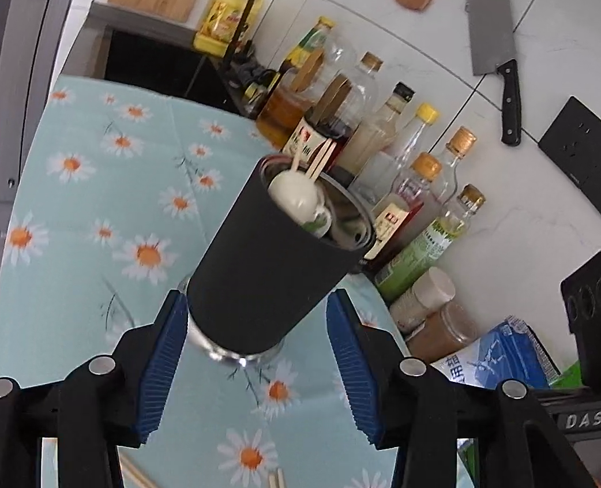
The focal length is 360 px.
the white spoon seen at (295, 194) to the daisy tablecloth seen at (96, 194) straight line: 237 mm.
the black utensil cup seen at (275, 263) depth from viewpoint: 242 mm.
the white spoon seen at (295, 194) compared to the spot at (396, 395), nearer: The spot at (396, 395).
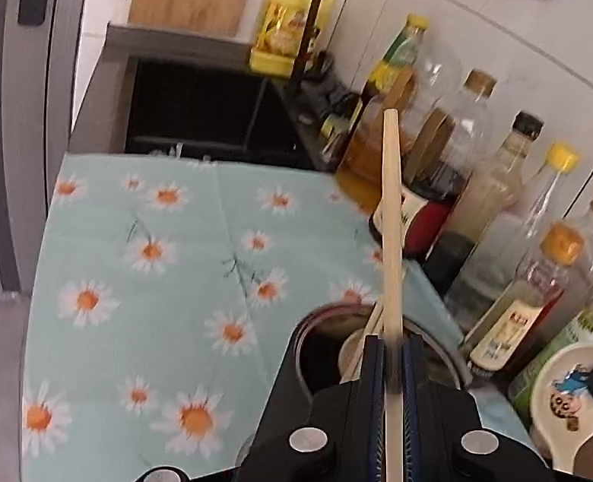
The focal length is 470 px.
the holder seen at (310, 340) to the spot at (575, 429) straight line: 151 mm.
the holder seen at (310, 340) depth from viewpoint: 265 mm.
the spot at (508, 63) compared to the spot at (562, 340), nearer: The spot at (562, 340).
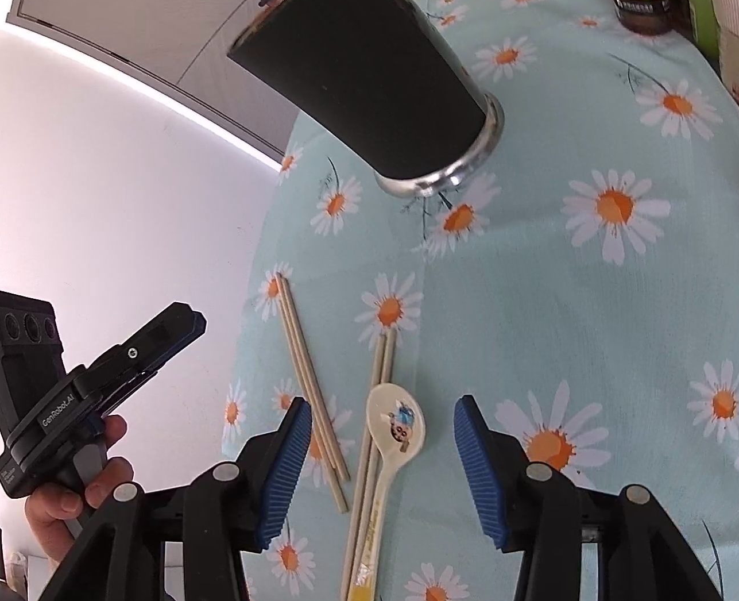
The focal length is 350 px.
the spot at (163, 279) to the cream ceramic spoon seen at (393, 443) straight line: 1368 mm.
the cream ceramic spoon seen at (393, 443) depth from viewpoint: 192 mm.
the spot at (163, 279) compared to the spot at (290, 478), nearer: The spot at (290, 478).
